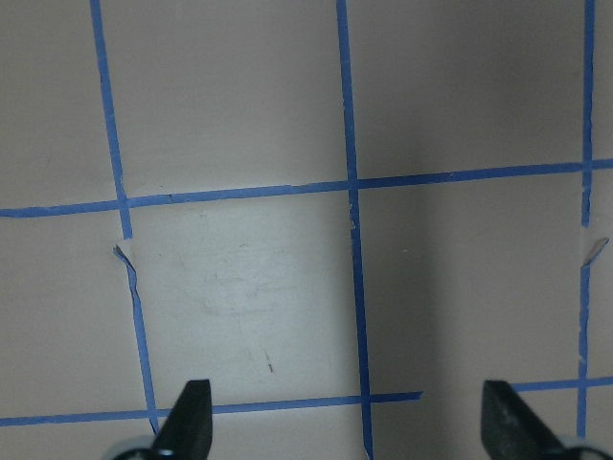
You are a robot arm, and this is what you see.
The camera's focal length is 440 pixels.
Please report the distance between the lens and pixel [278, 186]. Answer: 18.1 inches or so.
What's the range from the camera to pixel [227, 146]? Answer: It's roughly 17.9 inches from the lens.
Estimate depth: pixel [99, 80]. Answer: Pixel [99, 80] sits about 17.5 inches away.
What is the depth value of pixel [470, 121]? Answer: The depth is 17.7 inches.
